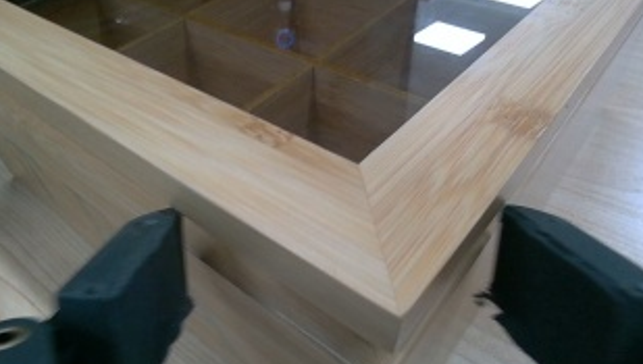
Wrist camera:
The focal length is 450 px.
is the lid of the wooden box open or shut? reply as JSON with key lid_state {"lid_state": "shut"}
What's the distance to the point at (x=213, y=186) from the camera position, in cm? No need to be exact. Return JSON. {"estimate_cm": 8}
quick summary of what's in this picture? A close-up of the corner of a light wooden box with a clear top and divided compartments, with dark gripper fingers on either side.
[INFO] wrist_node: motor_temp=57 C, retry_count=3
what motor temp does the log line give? The log line gives a motor temp of 57 C.
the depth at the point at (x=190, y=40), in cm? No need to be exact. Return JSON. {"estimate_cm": 19}
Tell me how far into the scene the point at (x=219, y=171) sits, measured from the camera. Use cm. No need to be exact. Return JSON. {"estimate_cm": 8}
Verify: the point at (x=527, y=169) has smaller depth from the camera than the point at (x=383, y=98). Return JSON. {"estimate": true}
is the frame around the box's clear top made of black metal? No, the frame is light-coloured wood.
